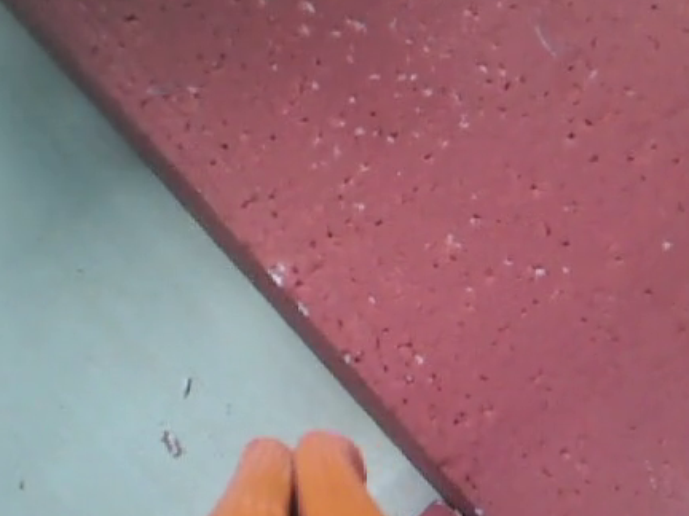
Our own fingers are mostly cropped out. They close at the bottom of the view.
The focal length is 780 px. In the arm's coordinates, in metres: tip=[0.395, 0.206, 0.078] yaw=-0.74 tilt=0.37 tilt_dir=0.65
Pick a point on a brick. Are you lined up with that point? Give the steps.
Brick: at (500, 164)
Spot straight below the gripper: (267, 407)
Gap right in the image ≈ 0.048 m
Gap up in the image ≈ 0.060 m
Image right, in the arm's axes = (cos(yaw), sin(yaw)) = (cos(-0.74), sin(-0.74)) = (0.738, -0.674)
Image up, in the arm's axes = (-sin(yaw), cos(yaw)) = (0.674, 0.738)
Move = gap right × image right + gap up × image up = 0.048 × (0.738, -0.674) + 0.060 × (0.674, 0.738) = (0.076, 0.012) m
New position = tip + move = (0.395, 0.206) + (0.076, 0.012) = (0.471, 0.218) m
Distance to move = √(0.076² + 0.012²) = 0.077 m
Lined up (within 0.02 m)? 0.077 ≥ 0.02, so no
